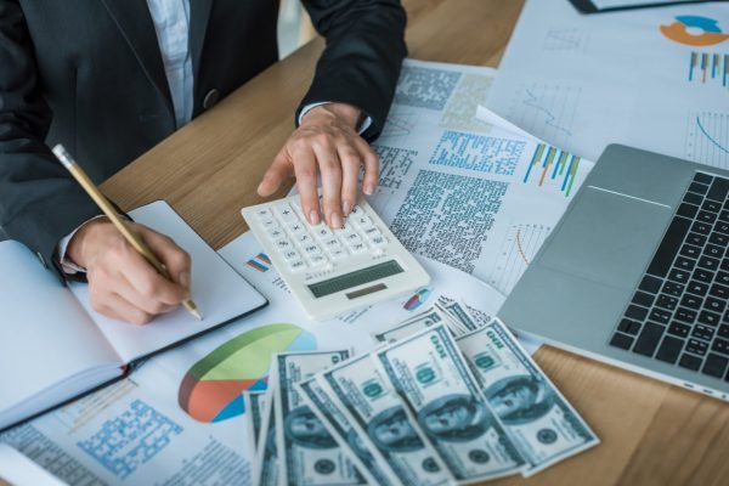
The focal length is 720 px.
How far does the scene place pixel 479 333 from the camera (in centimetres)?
68

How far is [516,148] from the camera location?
0.95 meters

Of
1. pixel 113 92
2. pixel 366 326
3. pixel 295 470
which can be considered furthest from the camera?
pixel 113 92

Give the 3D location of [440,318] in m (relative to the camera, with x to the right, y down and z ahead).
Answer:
(0.07, 0.07, 0.70)

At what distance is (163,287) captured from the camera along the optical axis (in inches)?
26.1

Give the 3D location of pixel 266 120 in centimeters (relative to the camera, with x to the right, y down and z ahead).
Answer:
(-14, -17, 103)

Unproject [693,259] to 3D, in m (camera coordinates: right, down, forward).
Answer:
(0.34, 0.02, 0.73)

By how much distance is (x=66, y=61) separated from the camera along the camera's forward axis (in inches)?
39.8

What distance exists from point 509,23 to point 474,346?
76 centimetres

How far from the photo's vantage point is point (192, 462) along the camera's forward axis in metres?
0.59

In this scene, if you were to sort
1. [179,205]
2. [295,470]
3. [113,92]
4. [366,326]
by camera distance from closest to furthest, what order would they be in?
[295,470] → [366,326] → [179,205] → [113,92]

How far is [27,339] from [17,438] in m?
0.10

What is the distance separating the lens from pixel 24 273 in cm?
75

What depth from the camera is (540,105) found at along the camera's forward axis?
3.36 feet

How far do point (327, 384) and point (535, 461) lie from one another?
0.18 metres

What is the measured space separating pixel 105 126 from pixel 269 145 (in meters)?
0.31

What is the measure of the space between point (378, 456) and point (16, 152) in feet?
1.93

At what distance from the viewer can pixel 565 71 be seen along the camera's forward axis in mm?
1095

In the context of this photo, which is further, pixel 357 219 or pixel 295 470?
pixel 357 219

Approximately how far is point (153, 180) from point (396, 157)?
0.32m

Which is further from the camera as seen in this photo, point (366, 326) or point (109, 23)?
point (109, 23)

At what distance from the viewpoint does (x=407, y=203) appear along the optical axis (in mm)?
869
